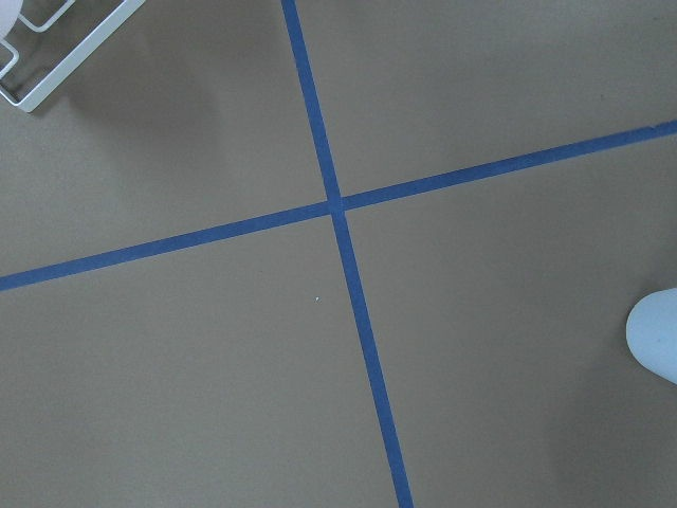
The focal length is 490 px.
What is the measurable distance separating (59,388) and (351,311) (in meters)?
0.22

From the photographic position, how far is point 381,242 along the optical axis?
1.162ft

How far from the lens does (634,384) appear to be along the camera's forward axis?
34.6 centimetres

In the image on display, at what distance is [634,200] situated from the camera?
35.2 centimetres

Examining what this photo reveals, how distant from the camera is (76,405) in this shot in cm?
35.3

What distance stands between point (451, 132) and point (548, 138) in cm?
7.0

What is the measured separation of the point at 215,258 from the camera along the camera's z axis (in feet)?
1.17

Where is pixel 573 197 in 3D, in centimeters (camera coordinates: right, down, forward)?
(16.8, -4.3, 35.3)

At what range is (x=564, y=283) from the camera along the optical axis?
13.78 inches

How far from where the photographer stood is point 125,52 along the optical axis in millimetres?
365

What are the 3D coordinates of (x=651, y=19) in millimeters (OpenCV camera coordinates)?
(229, -174, 358)

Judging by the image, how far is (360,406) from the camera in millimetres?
349

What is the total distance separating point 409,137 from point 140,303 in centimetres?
22.9

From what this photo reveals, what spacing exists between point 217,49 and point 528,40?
0.750 feet

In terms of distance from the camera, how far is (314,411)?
0.35m

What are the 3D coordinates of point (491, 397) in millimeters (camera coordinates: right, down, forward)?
(107, 99, 347)

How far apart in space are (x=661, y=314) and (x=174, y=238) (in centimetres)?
32.9

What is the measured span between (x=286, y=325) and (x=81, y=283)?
152mm
